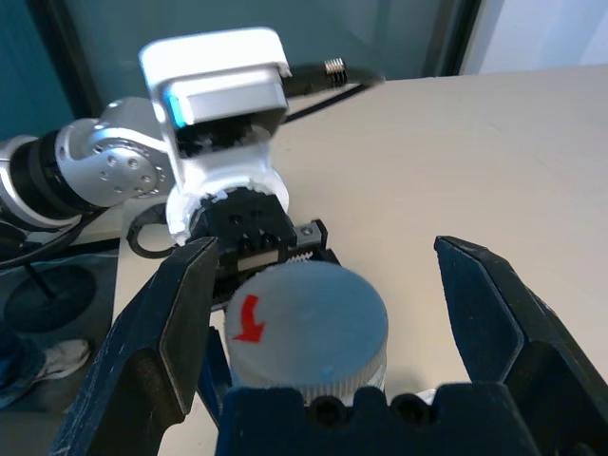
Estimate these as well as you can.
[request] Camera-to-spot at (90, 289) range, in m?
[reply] 1.522 m
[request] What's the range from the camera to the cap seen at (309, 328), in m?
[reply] 0.121 m
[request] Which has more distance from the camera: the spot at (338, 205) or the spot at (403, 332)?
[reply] the spot at (338, 205)
